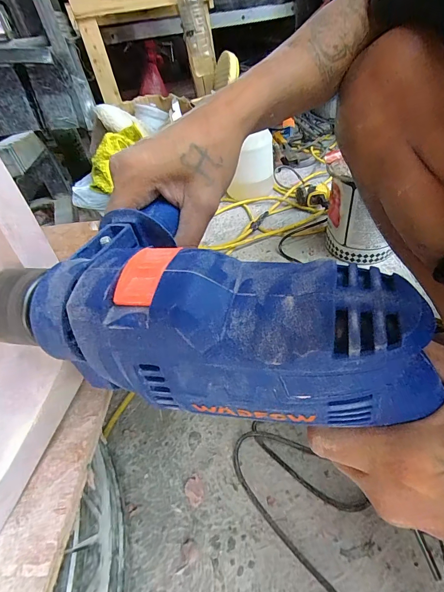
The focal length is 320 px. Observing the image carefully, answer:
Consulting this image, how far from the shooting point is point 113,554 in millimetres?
355

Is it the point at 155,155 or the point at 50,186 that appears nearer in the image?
the point at 155,155

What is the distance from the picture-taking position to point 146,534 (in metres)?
0.450

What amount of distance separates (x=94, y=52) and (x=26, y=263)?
1.045 metres

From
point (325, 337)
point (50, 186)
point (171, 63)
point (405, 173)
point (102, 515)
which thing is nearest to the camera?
point (325, 337)

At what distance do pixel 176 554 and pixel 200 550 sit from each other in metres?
0.030

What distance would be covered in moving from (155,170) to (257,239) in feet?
2.060

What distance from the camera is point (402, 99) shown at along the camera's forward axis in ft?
0.822

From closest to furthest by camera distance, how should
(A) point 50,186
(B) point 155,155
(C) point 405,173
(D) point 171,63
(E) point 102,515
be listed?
(B) point 155,155, (C) point 405,173, (E) point 102,515, (A) point 50,186, (D) point 171,63

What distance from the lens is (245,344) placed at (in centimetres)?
12.4

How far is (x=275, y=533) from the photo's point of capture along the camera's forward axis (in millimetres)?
422

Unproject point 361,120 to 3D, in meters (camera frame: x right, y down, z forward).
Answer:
(0.133, -0.166, 0.279)

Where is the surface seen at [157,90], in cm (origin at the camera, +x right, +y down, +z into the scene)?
(-27.2, -92.7, 141.2)

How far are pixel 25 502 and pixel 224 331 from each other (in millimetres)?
200

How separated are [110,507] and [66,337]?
0.305 meters

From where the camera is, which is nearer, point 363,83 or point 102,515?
point 363,83

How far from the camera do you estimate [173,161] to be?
0.679 feet

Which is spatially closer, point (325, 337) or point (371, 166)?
point (325, 337)

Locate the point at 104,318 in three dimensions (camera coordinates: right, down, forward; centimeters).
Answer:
(-4.6, 0.8, 13.9)

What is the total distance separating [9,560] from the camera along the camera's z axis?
0.214 meters

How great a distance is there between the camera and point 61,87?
0.800 m

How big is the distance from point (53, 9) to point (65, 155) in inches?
15.24

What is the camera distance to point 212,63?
1012 millimetres
